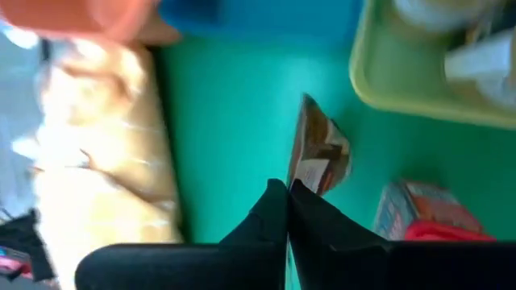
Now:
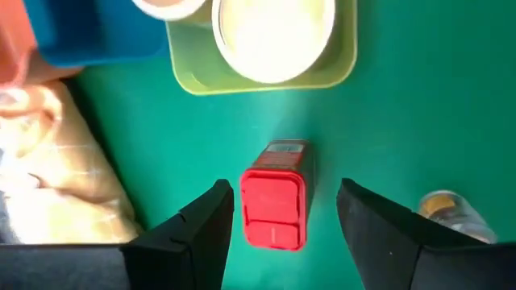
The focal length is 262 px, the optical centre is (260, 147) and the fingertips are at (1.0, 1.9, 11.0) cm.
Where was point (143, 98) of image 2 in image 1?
[245, 90]
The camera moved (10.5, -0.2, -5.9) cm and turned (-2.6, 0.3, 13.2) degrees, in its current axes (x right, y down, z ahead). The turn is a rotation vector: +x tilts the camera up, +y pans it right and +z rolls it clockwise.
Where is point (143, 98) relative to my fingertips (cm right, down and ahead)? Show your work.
Same point in image 1: (245, 90)
Lens distortion: small
Corrected for the turn = (245, 90) rotated by (2.6, -0.3, -13.2) degrees = (229, 83)
Disparity in x = 229 - 143 = 86 px
Pixels from centre = 229 - 260 = -31 px
Depth = (focal length × move right - pixels from centre × move ahead) / disparity = (262 × 10.5 - (-31) × (-5.9)) / 86 = (2751 - 182.9) / 86 = 2568.1 / 86 = 29.9 cm
Right of the camera = (x - centre x) × depth / focal length = (143 - 260) × 29.9 / 262 = -13.4 cm
Down from the camera = (y - centre y) × depth / focal length = (98 - 147) × 29.9 / 262 = -5.6 cm
From the fingertips = (right, down, depth) - fingertips = (-13.4, -5.6, 29.9) - (1.0, 1.9, 11.0) = (-14.4, -7.5, 18.9) cm
Between the fingers? no
